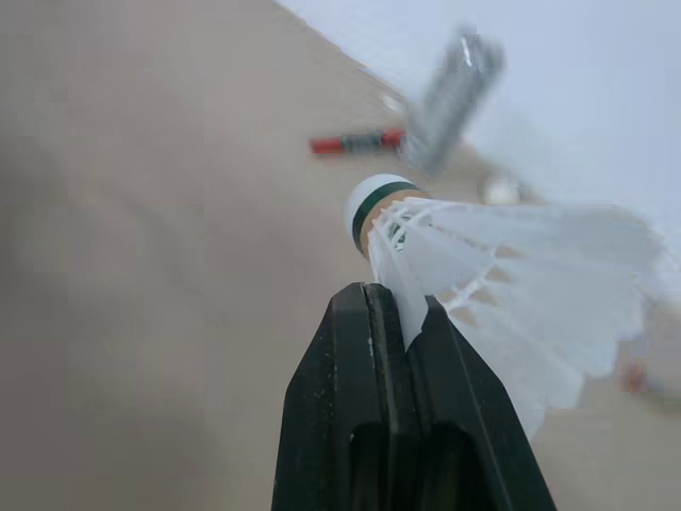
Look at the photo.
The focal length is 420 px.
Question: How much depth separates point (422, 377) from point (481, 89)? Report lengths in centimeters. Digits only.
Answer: 35.0

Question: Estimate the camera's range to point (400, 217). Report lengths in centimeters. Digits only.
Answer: 10.5

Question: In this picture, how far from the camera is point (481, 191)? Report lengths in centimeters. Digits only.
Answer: 47.8

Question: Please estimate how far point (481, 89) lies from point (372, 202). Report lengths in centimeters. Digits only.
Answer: 36.2

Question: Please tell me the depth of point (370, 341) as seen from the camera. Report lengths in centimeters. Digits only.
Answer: 6.7

